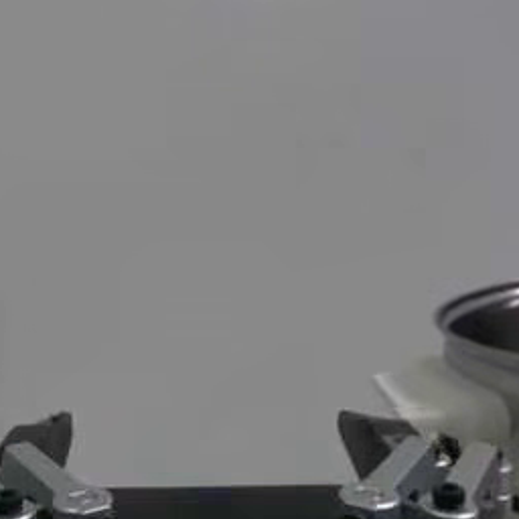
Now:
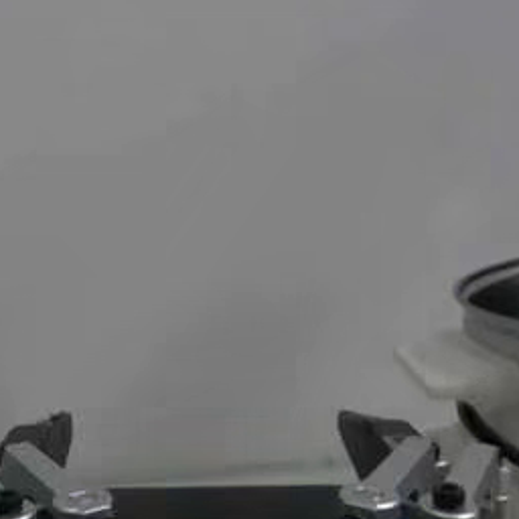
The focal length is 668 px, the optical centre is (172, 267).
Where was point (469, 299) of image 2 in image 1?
[449, 326]
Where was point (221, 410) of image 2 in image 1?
[201, 437]
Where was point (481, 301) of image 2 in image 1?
[464, 327]
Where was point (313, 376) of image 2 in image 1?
[295, 402]
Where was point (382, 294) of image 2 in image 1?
[365, 319]
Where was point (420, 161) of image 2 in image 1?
[403, 183]
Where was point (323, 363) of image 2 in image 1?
[305, 389]
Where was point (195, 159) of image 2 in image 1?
[175, 180]
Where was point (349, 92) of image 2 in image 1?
[331, 113]
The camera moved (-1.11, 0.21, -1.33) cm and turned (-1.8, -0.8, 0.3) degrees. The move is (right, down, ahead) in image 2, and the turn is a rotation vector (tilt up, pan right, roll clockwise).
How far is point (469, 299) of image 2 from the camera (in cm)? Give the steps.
Match in image 1: (449, 326)
Lens distortion: small
Corrected for the turn = (449, 326) rotated by (1.8, 0.8, -0.3) degrees = (460, 304)
Shift in x = 460 − 469 = -9 px, too small to triangulate
Estimated depth ≈ 39.1 cm
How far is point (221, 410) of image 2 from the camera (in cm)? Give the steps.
Match in image 1: (201, 437)
Lens distortion: small
Corrected for the turn = (201, 437) rotated by (1.8, 0.8, -0.3) degrees = (211, 415)
Shift in x = 211 − 221 = -10 px
Pixels from centre = 211 − 172 = 39 px
Depth = (focal length × move right − pixels from centre × move ahead) / shift = (668 × (-1.11) − 39 × (-1.33)) / (-10) = (-741.48 − (-51.87)) / (-10) = -689.61 / (-10) = 69.0 cm
